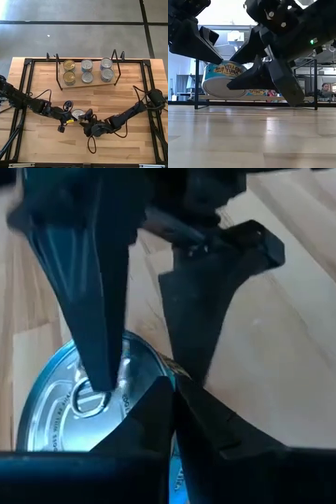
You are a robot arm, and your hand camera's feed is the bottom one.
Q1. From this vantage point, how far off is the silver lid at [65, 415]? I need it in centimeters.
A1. 13.2 cm.

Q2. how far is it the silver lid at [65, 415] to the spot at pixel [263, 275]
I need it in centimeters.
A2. 19.6 cm.

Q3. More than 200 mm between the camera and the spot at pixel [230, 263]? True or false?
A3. False.

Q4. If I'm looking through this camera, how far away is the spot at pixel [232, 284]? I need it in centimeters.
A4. 15.9 cm.

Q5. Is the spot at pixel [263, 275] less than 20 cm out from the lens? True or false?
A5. False.

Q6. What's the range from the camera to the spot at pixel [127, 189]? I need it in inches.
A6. 3.8 in.

